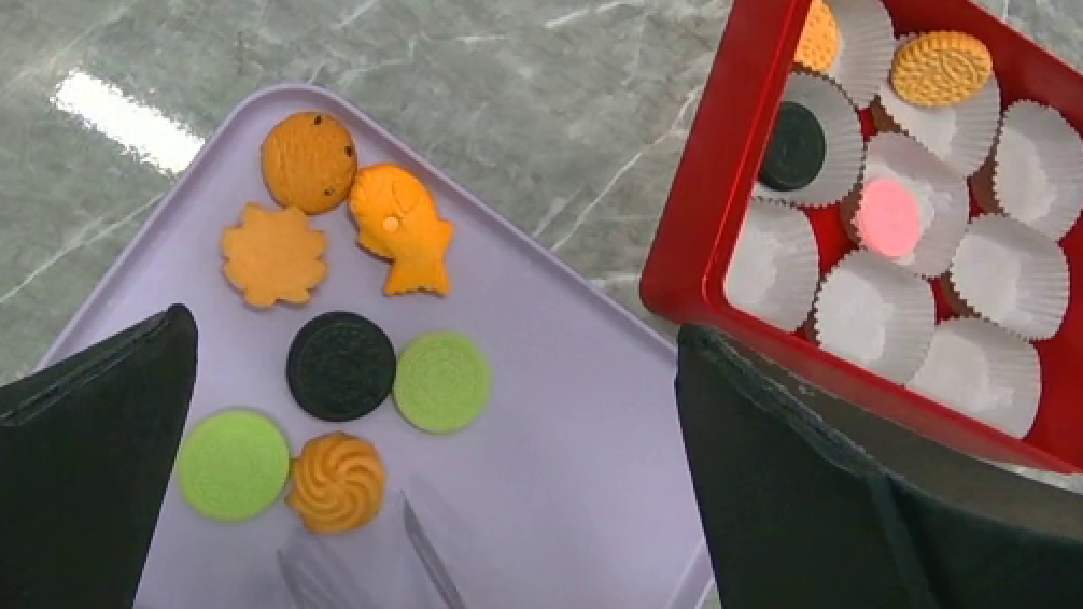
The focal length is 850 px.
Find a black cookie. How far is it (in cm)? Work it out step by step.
Location: (343, 360)
Edges: (287, 366), (395, 366)
Apparent size = 395 − 287 = 108 px
True size ≈ 4.5 cm
Depth = focal length × true size ÷ apparent size = 850 × 4.5 ÷ 108 = 35.4 cm
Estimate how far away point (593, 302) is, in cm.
40.0
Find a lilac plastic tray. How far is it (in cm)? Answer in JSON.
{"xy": [558, 504], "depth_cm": 39.0}
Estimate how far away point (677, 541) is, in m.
0.407
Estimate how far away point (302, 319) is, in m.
0.358
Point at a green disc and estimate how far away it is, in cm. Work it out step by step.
Location: (233, 457)
Edges: (233, 409), (233, 519)
Apparent size = 519 − 409 = 110 px
True size ≈ 4.4 cm
Depth = focal length × true size ÷ apparent size = 850 × 4.4 ÷ 110 = 34.0 cm
